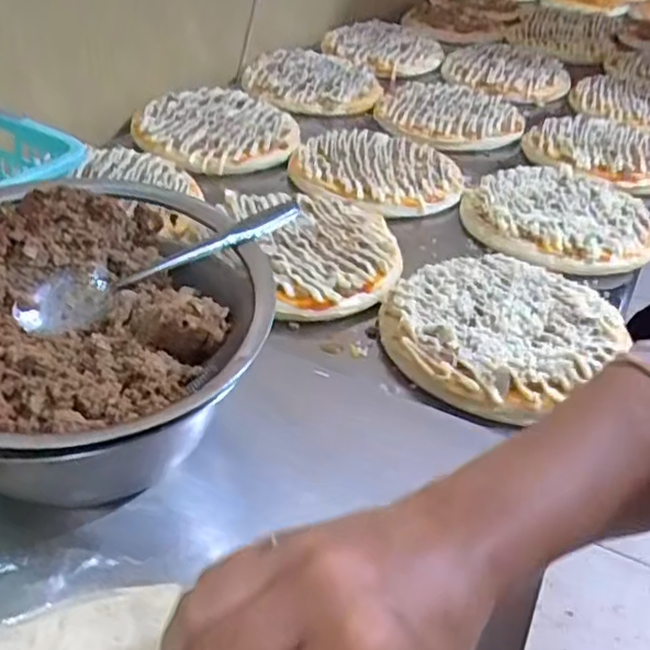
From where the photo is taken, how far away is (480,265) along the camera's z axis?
61.5 centimetres

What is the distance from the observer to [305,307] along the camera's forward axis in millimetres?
563

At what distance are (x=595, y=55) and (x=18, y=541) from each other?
1216mm

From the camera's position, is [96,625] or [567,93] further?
[567,93]

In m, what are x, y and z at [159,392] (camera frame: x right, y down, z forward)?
(-0.081, 0.033, 0.335)

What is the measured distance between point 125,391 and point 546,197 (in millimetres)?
559

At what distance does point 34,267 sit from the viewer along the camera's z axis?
399 mm

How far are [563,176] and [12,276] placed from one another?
0.61 meters

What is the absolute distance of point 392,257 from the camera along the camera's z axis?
0.63 m

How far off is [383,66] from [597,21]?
50.9cm

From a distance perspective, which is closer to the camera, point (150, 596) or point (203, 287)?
point (150, 596)

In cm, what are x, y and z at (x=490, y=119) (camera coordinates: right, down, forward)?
(21.7, -27.0, 90.2)

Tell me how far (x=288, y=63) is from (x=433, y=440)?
72.2 cm

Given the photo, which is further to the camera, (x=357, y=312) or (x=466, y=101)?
(x=466, y=101)

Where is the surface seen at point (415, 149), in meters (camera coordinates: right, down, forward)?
(0.110, -0.212, 0.834)

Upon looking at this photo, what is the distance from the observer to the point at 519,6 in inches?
57.29

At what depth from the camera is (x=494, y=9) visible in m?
1.39

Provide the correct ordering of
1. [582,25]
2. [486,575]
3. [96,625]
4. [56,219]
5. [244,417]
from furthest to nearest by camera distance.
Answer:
[582,25], [244,417], [56,219], [96,625], [486,575]

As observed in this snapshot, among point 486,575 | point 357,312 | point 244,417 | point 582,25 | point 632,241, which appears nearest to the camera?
point 486,575

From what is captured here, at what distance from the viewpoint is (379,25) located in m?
1.16

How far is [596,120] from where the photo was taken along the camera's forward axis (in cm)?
93.5

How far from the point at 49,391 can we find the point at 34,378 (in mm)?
11

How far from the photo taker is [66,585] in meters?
0.29
